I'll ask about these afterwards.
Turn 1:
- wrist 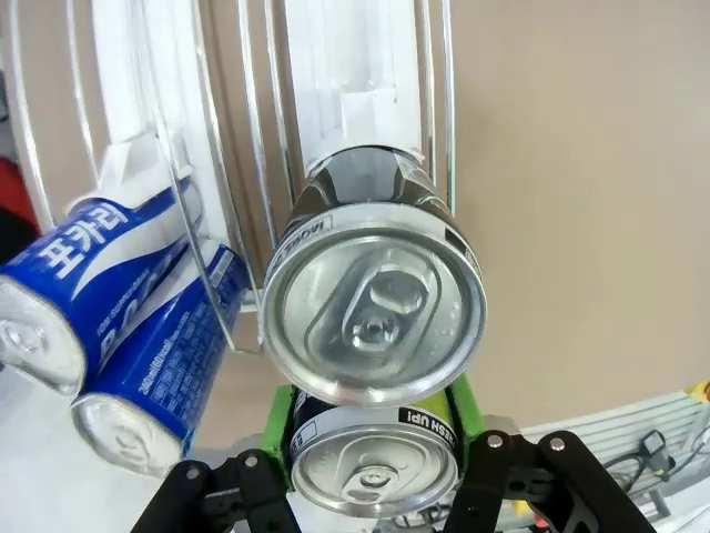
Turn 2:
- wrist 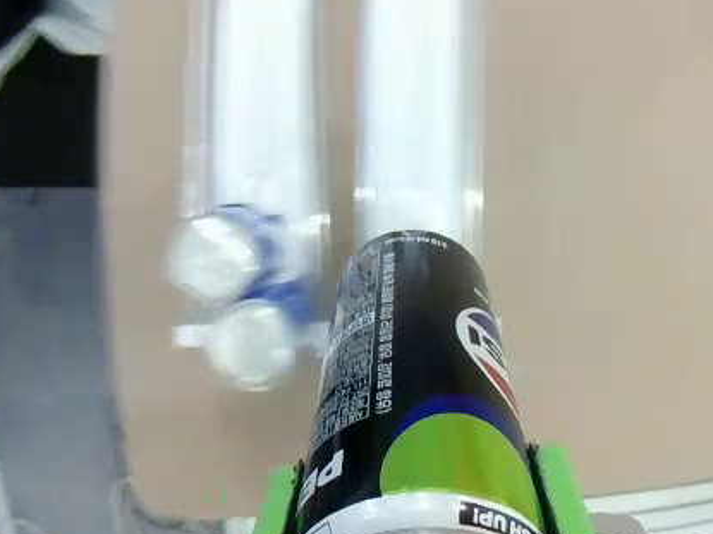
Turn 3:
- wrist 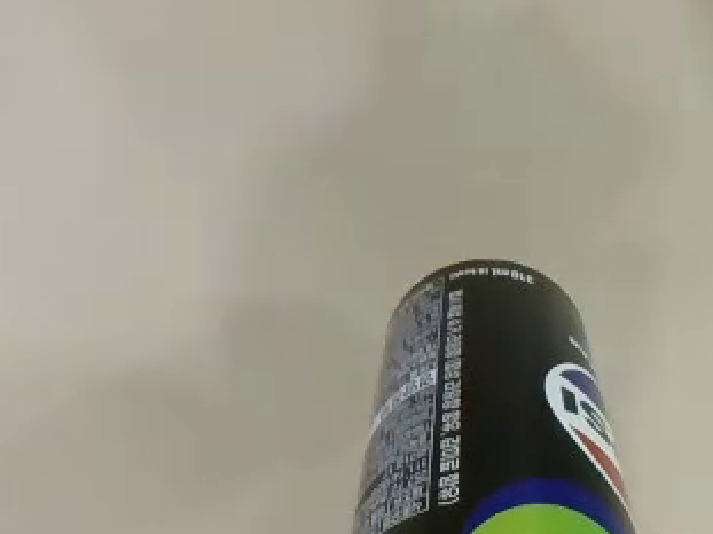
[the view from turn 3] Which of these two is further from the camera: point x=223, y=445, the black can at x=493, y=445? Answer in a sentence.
Comparing the black can at x=493, y=445 and point x=223, y=445, the more distant object is point x=223, y=445.
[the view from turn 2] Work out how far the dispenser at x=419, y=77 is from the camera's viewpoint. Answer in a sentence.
The dispenser at x=419, y=77 sits 451 mm from the camera.
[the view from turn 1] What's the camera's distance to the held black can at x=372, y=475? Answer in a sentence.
The estimated depth of the held black can at x=372, y=475 from the camera is 111 mm.
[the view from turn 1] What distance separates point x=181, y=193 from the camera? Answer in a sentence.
In camera coordinates, point x=181, y=193 has a depth of 190 mm.
